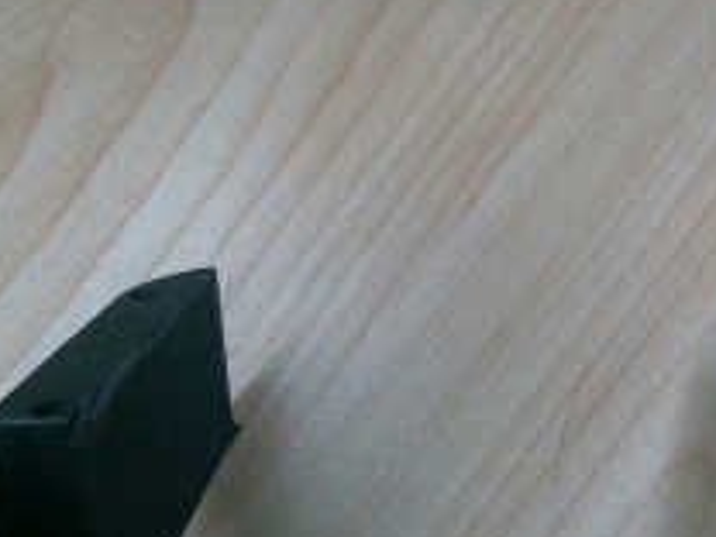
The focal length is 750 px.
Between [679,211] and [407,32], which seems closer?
[679,211]

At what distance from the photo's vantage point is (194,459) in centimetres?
8.5

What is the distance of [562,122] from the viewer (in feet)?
0.416

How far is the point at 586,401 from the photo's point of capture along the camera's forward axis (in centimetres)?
10.2

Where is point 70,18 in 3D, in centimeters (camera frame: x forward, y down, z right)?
(14.9, -4.7, -5.3)

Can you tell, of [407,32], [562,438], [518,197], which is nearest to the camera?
[562,438]

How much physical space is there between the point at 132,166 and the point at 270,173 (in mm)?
23

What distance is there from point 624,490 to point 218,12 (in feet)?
0.367

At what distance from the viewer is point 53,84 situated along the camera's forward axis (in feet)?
0.463

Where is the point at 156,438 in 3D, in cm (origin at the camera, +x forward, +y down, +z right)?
(7.5, 1.7, -2.0)

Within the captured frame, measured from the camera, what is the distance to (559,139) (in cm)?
12.5

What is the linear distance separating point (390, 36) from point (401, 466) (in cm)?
8.0

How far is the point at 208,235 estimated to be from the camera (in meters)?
0.122

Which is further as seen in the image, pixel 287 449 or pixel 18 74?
pixel 18 74

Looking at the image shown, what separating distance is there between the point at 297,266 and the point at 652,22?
3.20 inches

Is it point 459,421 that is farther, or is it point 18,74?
point 18,74

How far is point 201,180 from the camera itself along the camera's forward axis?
0.127 metres

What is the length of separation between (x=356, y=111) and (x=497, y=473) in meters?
0.067

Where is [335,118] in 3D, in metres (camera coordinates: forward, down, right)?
(0.132, -0.026, -0.003)

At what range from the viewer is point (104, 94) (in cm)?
13.9

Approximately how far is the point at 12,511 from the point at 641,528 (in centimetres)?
7.3

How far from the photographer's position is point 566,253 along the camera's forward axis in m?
0.114

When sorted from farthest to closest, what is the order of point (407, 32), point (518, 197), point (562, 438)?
point (407, 32) → point (518, 197) → point (562, 438)
